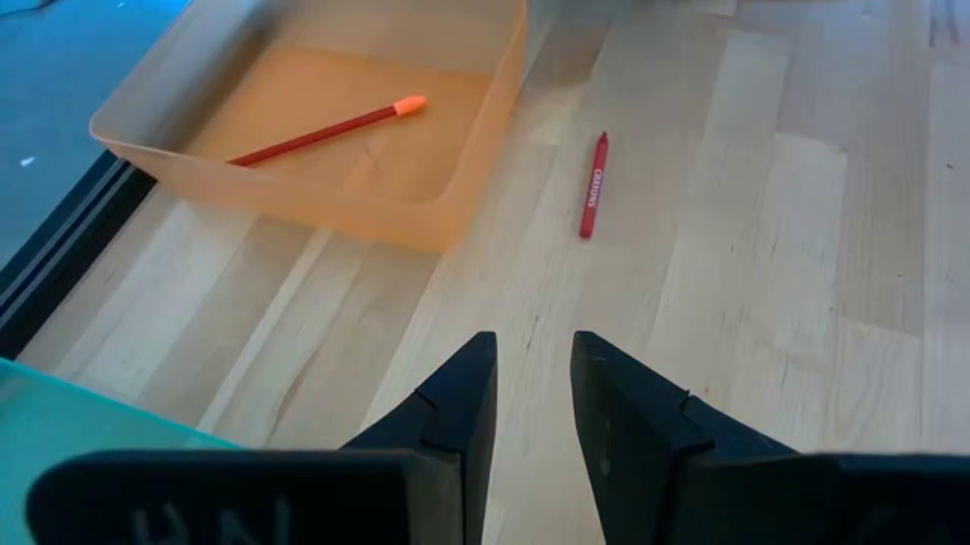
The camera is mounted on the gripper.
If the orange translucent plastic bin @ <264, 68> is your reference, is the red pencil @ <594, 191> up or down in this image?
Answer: down
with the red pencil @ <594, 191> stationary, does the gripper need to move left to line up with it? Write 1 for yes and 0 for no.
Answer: 0
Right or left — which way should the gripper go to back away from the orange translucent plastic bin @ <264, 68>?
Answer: right
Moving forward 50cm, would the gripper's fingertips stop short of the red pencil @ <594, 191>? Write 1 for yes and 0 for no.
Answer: 0
